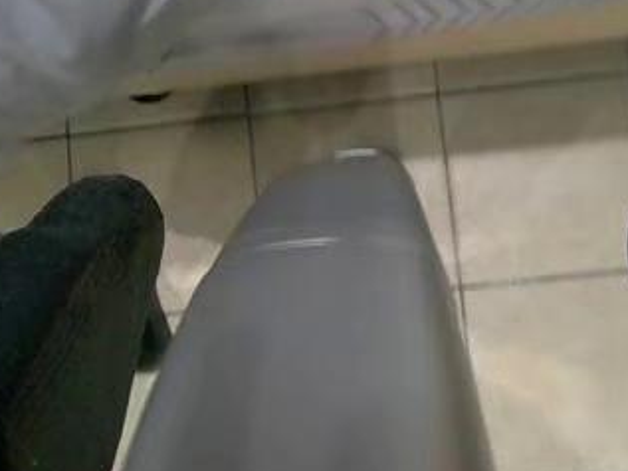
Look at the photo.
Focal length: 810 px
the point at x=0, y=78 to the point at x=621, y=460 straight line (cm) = 66.3
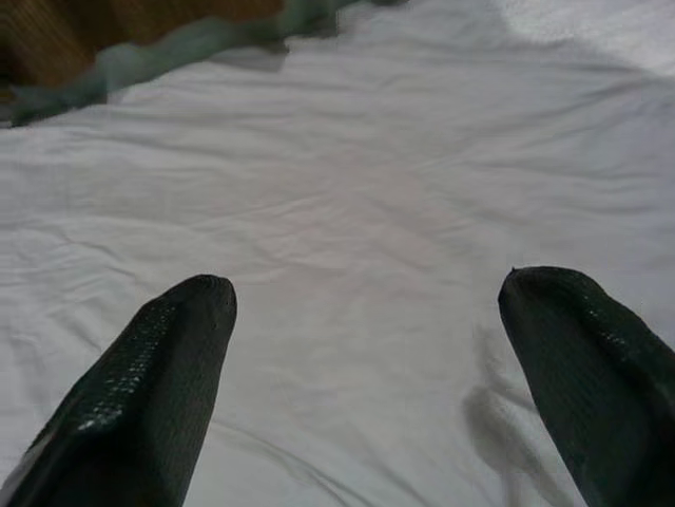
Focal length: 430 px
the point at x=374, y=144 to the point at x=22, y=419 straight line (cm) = 49.7
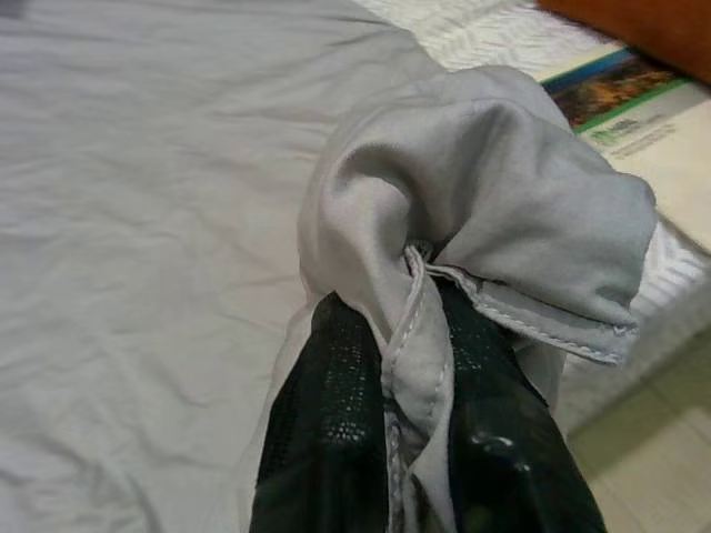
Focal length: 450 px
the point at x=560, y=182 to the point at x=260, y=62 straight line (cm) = 56.2
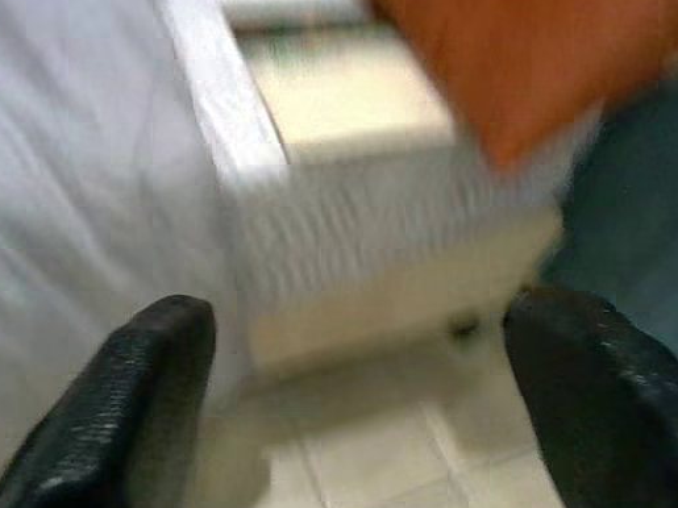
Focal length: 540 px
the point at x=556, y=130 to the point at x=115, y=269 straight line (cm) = 39.4
